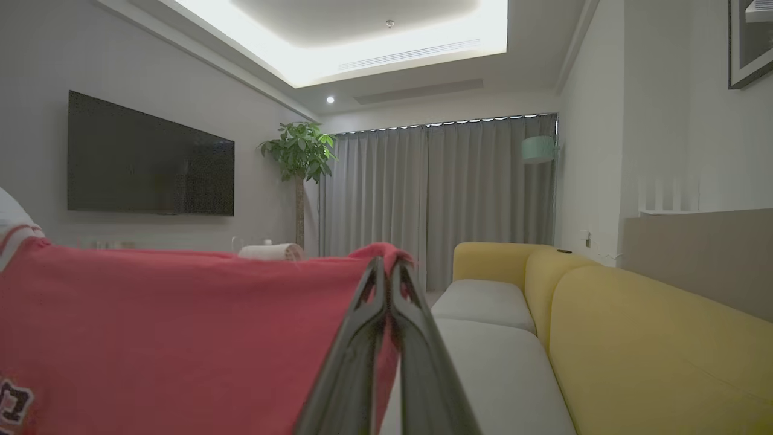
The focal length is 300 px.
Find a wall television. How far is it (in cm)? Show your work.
Pixel: (150, 157)
Endpoints: (67, 150), (234, 158)
Apparent span = sqrt((234 - 67)^2 + (158 - 150)^2) = 167 px
Real span ≈ 121.4 cm
Depth = focal length * real span / apparent span = 300 * 121.4 / 167 = 218.1 cm
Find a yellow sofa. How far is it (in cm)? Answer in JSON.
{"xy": [633, 331], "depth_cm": 57.3}
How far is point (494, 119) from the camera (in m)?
3.421
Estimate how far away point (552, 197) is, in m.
3.223
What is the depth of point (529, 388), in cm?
84.9
